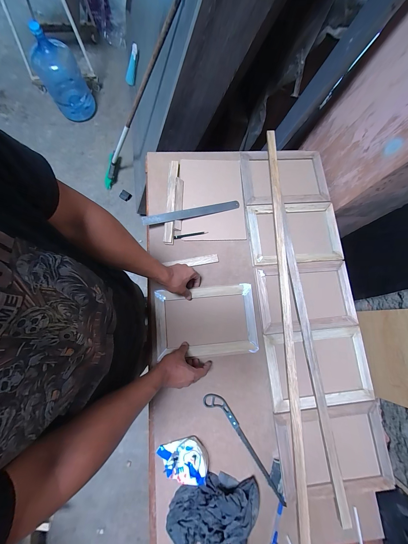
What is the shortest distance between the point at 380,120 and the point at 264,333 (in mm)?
680

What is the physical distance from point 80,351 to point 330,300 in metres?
0.684

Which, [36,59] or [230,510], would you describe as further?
[36,59]

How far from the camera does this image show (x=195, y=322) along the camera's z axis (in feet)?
2.098

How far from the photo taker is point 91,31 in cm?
177.0

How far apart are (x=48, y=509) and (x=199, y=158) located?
86.8 centimetres

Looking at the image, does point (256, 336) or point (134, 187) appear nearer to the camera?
point (256, 336)

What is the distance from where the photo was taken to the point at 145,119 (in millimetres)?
1323

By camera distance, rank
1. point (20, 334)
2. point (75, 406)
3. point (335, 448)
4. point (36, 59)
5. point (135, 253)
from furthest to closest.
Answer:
point (36, 59), point (335, 448), point (135, 253), point (75, 406), point (20, 334)

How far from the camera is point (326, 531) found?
1.762ft

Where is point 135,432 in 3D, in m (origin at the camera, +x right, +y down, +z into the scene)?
(-0.403, 0.950, 1.241)

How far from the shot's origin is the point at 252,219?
0.697m

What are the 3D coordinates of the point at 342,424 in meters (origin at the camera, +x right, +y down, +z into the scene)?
(0.385, 0.424, 0.584)

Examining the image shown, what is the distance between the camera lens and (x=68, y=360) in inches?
10.93

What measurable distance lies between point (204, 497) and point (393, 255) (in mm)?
959

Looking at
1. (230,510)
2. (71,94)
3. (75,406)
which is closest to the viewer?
(75,406)

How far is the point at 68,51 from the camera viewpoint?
1.338m

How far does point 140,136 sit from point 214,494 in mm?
1807

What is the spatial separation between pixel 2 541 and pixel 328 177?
1061mm

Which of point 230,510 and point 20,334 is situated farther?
point 230,510

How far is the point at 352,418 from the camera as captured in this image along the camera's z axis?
58.9 centimetres

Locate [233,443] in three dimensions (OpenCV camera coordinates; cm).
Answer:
(8.0, 47.3, 57.7)

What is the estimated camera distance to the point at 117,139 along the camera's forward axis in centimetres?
154.1
